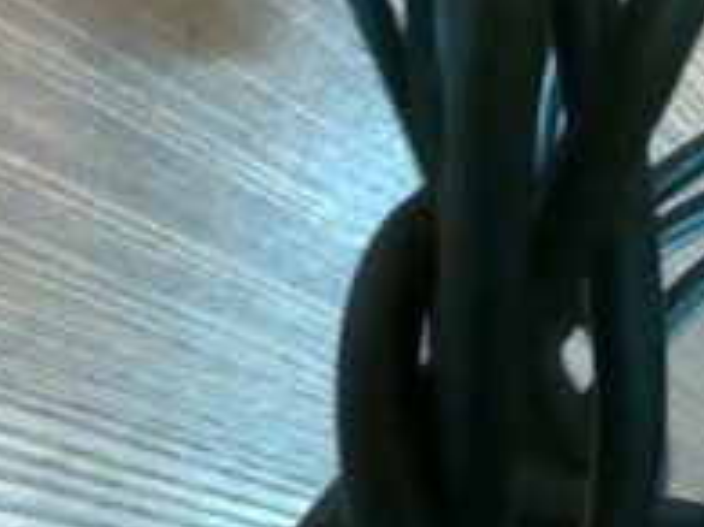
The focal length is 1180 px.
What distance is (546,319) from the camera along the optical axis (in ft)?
0.259

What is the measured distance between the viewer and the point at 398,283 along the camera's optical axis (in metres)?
0.079

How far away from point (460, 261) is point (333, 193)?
171mm

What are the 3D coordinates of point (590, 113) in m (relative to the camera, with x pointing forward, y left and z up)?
(0.076, -0.016, 0.010)

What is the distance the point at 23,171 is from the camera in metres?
0.215

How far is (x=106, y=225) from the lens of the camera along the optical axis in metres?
0.227

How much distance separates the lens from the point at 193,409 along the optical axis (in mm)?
259

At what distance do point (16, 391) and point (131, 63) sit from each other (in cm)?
6.9

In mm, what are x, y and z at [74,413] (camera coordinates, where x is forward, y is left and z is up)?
(246, 54, -30)

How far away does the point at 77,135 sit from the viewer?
215 mm

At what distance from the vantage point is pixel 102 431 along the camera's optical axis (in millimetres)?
251

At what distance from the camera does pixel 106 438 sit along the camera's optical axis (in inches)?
9.95

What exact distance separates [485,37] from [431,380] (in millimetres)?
22

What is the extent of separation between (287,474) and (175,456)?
0.029 meters

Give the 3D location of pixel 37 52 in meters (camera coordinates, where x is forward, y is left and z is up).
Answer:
(0.205, 0.050, 0.034)

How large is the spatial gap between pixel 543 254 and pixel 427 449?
1.5 cm

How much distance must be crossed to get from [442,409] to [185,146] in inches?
6.14

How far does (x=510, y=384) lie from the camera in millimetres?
76
